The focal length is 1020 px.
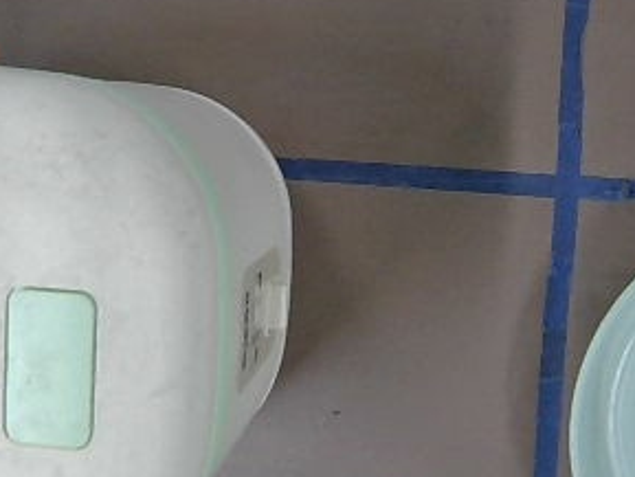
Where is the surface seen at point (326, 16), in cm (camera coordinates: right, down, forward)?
(0.4, -9.7, 44.4)

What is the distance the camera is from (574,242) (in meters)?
0.438

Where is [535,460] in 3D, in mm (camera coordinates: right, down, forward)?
(95, 97, 454)

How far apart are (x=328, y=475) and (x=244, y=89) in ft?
0.587

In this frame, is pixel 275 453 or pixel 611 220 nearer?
pixel 611 220

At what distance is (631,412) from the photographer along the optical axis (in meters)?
0.429

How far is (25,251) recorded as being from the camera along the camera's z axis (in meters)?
0.285

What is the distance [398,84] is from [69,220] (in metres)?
0.200

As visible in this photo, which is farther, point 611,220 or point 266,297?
point 611,220

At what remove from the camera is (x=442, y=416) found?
1.503ft

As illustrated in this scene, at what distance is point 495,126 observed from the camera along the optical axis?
1.434 ft

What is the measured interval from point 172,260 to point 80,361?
0.038 meters

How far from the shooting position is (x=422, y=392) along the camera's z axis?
1.503ft

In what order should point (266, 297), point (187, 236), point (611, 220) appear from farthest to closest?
point (611, 220)
point (266, 297)
point (187, 236)

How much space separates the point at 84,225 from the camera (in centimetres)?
28.3

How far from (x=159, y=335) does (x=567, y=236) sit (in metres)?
0.215

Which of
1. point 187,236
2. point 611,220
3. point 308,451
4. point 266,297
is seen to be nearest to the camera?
point 187,236

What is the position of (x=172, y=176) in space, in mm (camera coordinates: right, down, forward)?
(-42, -18, 292)

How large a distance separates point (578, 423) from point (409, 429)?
0.076 metres

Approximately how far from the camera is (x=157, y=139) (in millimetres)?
296

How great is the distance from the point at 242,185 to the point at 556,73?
0.506ft

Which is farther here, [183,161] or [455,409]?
[455,409]

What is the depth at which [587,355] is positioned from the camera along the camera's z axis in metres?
0.421
